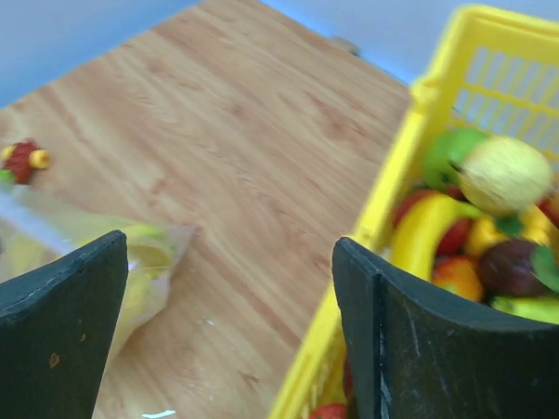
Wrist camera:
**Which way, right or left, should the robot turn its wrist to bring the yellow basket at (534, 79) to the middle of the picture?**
right

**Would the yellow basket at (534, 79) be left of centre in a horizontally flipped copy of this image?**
yes

